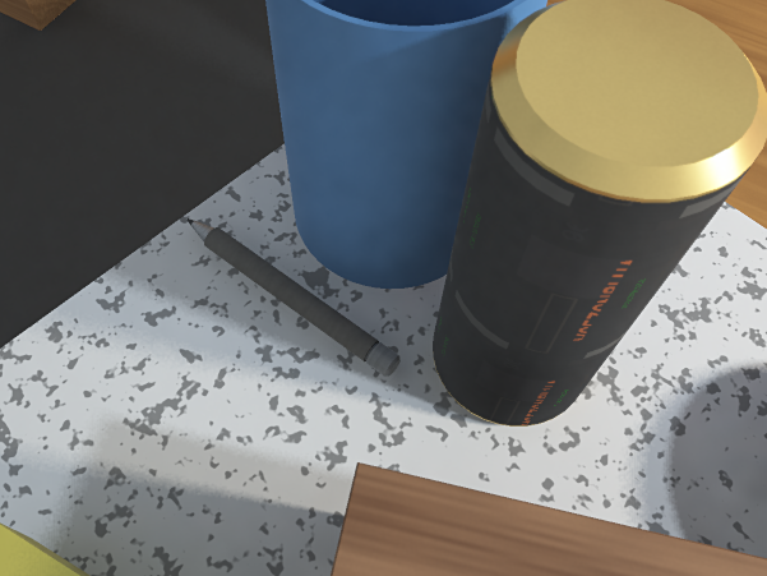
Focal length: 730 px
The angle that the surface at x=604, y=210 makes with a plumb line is 0 deg.
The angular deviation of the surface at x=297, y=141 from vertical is 0 deg.
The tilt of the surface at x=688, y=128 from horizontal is 0 deg.
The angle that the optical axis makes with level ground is 61 deg.
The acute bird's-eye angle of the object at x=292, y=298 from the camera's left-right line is 37 deg.
